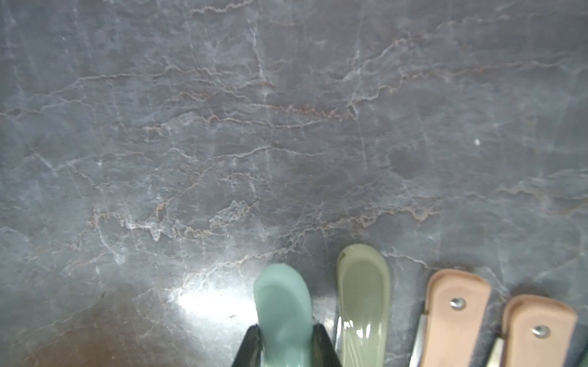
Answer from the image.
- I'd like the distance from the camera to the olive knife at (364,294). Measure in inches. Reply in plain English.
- Measured from the camera, the olive knife at (364,294) is 4.0 inches away.
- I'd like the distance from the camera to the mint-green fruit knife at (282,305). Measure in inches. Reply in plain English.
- Measured from the camera, the mint-green fruit knife at (282,305) is 3.5 inches away.
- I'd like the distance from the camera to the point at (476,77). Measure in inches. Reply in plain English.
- Measured from the camera, the point at (476,77) is 3.7 inches away.
